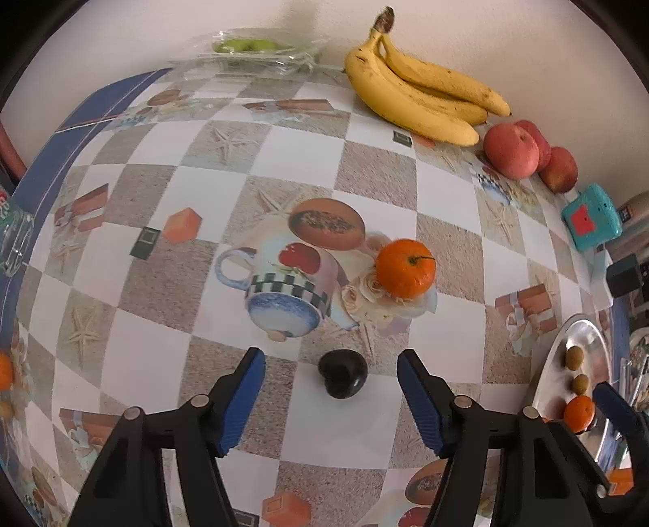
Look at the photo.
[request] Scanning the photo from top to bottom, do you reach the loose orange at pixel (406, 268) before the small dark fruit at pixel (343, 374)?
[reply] yes
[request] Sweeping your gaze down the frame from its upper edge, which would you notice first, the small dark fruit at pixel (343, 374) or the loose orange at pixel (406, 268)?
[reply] the loose orange
